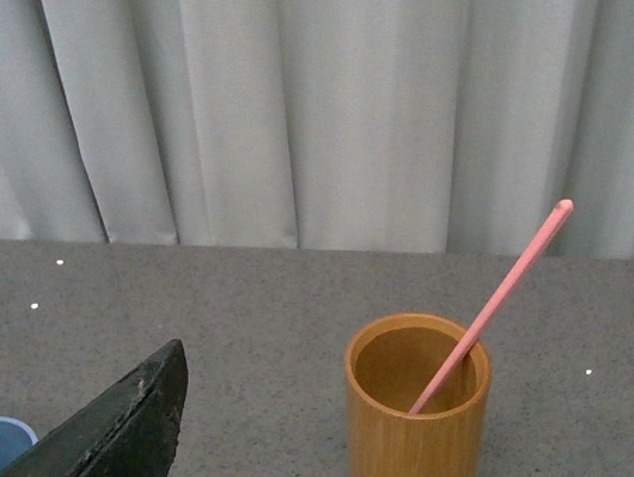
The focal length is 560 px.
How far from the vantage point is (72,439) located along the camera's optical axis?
0.076 meters

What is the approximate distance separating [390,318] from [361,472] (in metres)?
0.089

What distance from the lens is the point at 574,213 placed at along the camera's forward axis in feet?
2.039

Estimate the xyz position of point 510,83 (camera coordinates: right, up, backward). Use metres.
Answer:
(0.193, 0.154, -0.541)

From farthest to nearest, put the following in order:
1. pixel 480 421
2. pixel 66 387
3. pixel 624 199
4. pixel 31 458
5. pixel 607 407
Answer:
pixel 624 199 → pixel 66 387 → pixel 607 407 → pixel 480 421 → pixel 31 458

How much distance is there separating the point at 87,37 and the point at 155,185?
16.2 centimetres

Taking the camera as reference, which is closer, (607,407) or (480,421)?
(480,421)

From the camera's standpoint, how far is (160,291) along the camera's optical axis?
581 millimetres

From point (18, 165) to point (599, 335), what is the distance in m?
0.619

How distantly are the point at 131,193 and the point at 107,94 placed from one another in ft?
0.365

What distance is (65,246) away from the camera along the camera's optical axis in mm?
656

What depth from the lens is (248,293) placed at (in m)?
0.572

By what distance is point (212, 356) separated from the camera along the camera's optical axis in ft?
1.637

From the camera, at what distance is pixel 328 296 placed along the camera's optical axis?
561 millimetres

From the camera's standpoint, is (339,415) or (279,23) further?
(279,23)

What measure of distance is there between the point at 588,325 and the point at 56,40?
564 millimetres

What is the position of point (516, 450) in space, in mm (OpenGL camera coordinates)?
(145, -155, -398)

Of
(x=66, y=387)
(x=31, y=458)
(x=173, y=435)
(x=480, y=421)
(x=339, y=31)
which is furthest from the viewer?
(x=339, y=31)

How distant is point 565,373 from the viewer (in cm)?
45.8

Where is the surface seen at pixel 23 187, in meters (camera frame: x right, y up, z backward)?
(-0.325, 0.056, -0.643)

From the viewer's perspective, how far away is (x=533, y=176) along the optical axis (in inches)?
22.79

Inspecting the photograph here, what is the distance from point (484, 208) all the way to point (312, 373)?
284 millimetres

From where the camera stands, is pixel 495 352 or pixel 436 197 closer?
pixel 495 352
